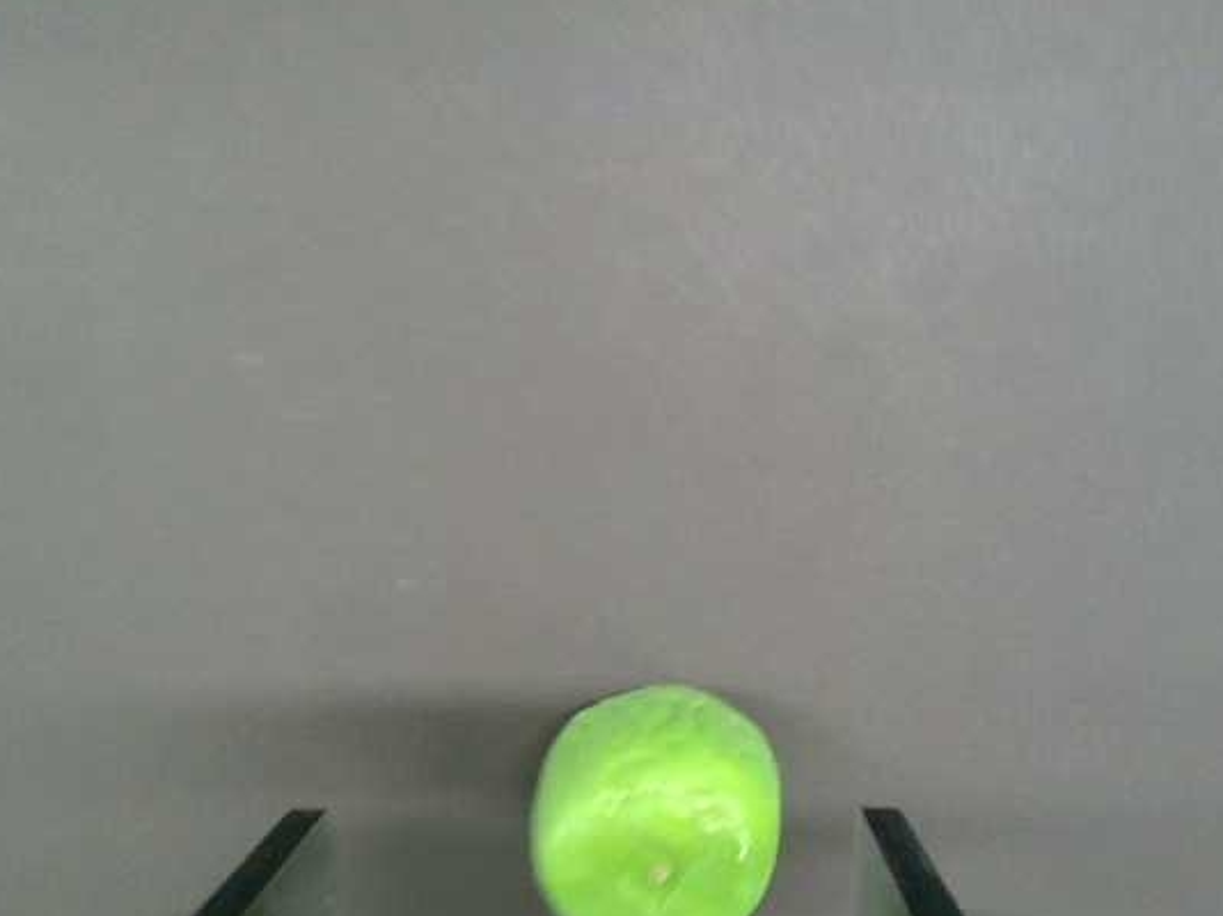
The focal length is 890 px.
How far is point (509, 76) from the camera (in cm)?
26.8
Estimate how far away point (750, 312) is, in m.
0.276
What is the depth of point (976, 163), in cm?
27.2
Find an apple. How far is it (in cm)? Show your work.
Position in the image: (653, 827)
Edges: (530, 826), (779, 826)
Span in the image = 779 − 530 = 249 px
Physical span ≈ 6.7 cm
Depth = focal length × physical span ÷ span in the image = 890 × 6.7 ÷ 249 = 23.9 cm
